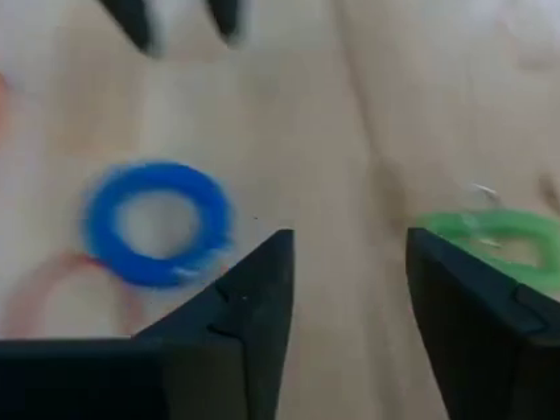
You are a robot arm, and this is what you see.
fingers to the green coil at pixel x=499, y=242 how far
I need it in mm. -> about 82 millimetres
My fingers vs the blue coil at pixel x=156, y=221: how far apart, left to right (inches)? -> left: 3 inches
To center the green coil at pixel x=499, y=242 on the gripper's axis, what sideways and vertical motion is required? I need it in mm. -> right: 59 millimetres, down: 24 millimetres
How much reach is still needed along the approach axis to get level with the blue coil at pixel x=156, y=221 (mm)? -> about 53 millimetres
